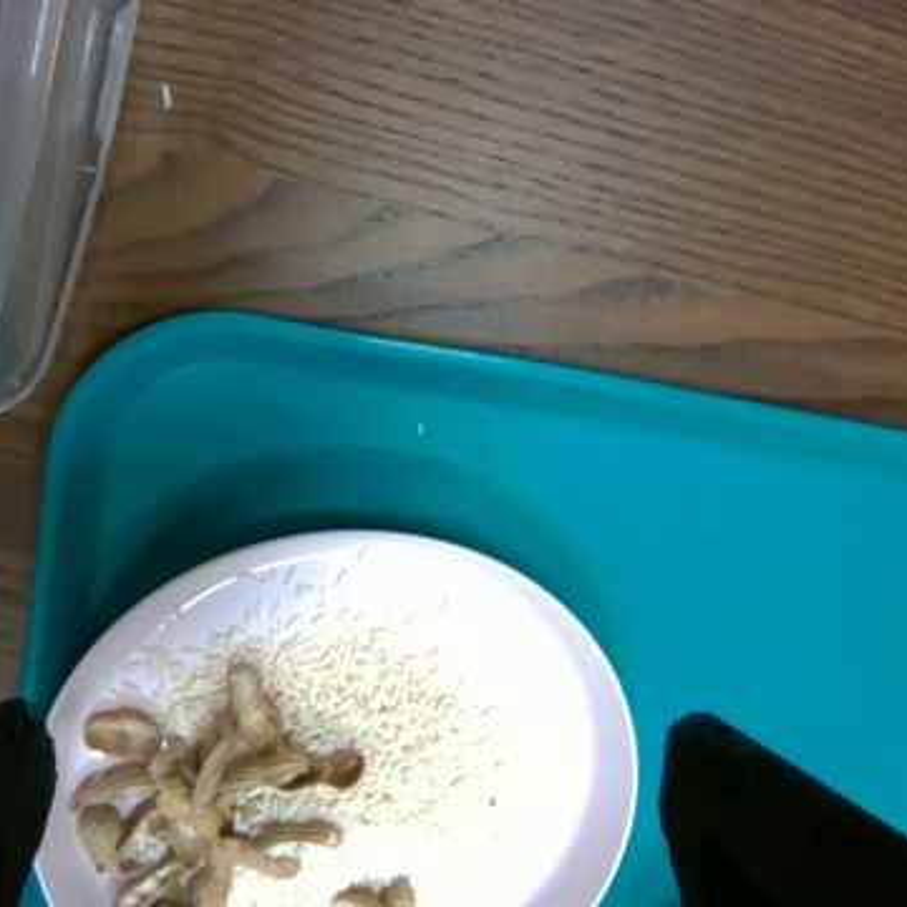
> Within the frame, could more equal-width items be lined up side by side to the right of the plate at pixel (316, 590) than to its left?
yes
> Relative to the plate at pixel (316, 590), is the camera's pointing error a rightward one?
yes
